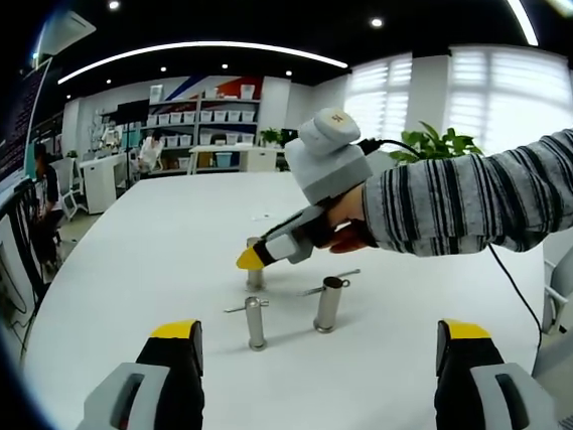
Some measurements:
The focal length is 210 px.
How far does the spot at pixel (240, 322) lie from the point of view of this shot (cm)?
about 21 cm
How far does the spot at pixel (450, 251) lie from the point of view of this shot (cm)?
about 14 cm
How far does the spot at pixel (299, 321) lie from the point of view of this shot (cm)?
about 22 cm
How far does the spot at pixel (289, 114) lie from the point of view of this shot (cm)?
about 523 cm
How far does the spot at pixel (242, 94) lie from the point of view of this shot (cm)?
about 464 cm
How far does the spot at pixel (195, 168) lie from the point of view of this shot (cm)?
about 411 cm
